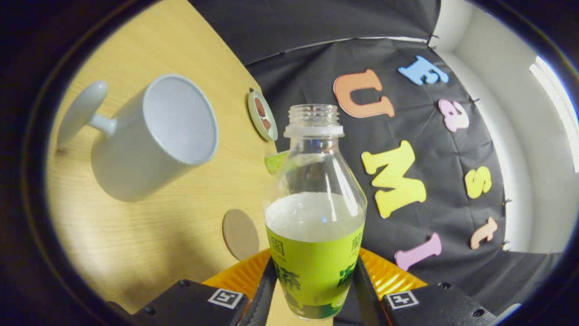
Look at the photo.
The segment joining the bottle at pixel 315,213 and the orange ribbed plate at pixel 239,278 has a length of seven centimetres.
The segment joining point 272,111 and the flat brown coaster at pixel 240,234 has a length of sixty-nine centimetres.
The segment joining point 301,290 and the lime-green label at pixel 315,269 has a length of three centimetres.
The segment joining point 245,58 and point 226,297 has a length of one hundred twelve centimetres.
